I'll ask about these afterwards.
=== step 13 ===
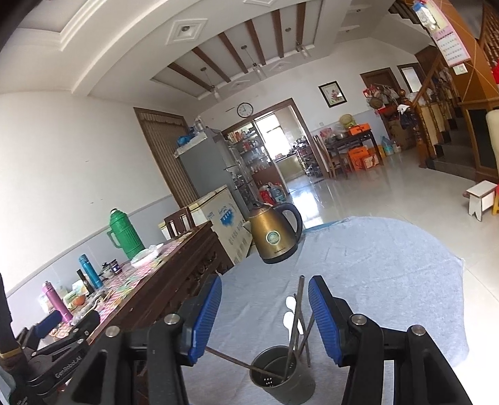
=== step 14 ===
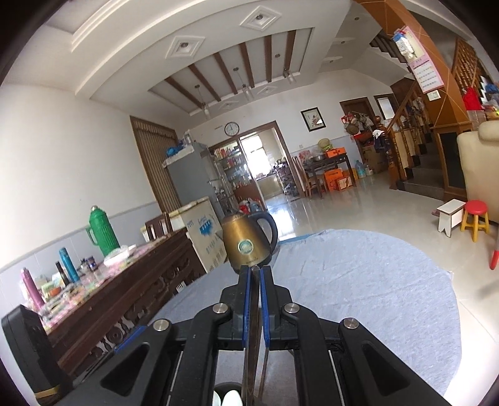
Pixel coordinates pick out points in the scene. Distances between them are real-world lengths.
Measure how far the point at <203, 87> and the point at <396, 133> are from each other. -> 324.0 cm
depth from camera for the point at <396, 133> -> 206.8 cm
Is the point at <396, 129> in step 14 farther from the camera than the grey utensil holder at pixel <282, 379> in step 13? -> yes
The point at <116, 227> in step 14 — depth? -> 152.3 cm
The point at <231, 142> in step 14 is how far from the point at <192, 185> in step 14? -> 198.6 cm
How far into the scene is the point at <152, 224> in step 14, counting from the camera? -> 146.9 cm
